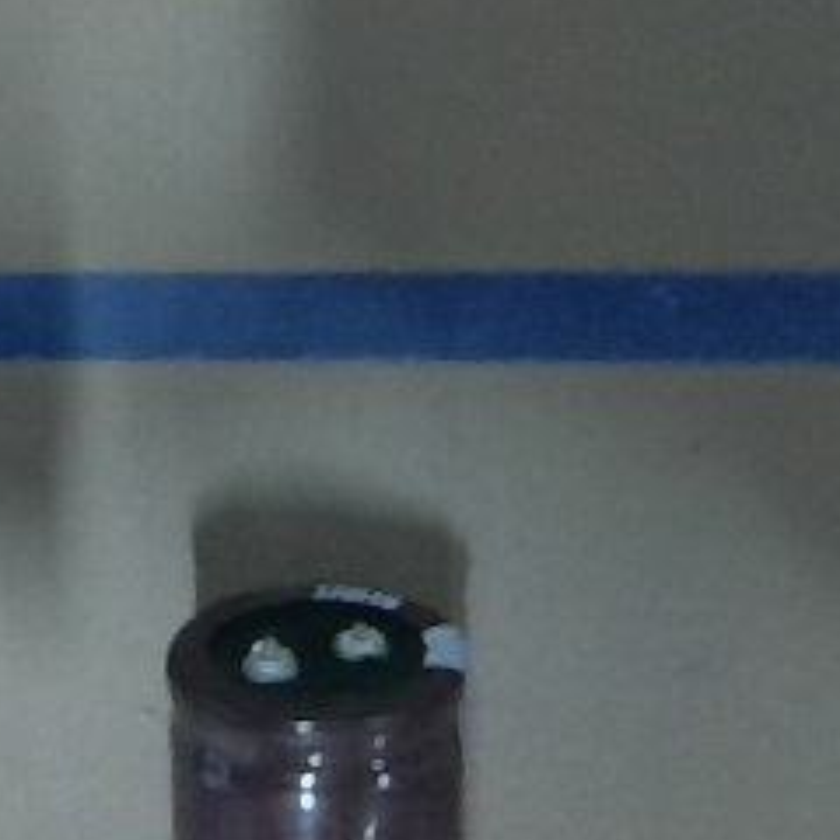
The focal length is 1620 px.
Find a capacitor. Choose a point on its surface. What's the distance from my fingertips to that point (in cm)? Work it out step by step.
Where the fingertips would meet: at (414, 783), depth ≈ 16.0 cm
Capacitor: at (316, 694), depth ≈ 15.6 cm
Ahead = object depth − fingertip depth = 15.6 − 16.0 = -0.4 cm
Right of the fingertips ≈ -1.0 cm
Down from the fingertips ≈ -1.0 cm
Distance = √(ahead² + right² + down²) = √((-0.4)² + (-1.0)² + (-1.0)²) = 1.5 cm
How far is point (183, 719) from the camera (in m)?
0.157
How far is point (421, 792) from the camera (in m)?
0.157
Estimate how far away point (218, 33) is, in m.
0.172
